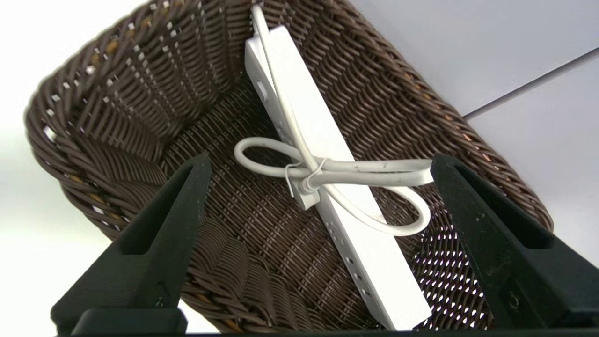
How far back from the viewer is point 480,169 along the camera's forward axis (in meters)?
0.218

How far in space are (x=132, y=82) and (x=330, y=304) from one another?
21.7 centimetres

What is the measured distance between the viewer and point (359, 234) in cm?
20.8

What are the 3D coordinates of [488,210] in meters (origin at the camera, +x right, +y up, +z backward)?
(0.055, -0.012, -0.086)

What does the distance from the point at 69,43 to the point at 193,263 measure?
0.238m

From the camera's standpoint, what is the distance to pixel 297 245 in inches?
9.94

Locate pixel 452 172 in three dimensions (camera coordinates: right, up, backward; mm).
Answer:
(54, -1, -105)

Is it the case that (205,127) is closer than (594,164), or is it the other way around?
(594,164)

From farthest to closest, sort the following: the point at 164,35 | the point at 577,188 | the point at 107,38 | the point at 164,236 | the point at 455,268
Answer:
1. the point at 455,268
2. the point at 577,188
3. the point at 164,35
4. the point at 107,38
5. the point at 164,236

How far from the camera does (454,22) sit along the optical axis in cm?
17.8

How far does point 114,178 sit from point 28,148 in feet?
0.436

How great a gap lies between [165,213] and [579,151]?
0.229 meters

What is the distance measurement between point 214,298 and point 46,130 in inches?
4.37

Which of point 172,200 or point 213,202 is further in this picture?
point 213,202

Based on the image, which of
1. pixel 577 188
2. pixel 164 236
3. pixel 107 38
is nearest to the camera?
pixel 164 236

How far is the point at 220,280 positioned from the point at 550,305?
0.441 feet

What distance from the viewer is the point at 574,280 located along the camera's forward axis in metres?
0.066

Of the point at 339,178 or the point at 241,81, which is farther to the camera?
the point at 241,81

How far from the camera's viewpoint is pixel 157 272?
0.075 metres

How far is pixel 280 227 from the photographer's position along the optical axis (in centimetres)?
25.2

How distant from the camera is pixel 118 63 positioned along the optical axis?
0.160 metres

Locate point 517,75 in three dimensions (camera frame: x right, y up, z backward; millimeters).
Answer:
(128, 56, -174)

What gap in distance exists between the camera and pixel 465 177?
10.3 cm
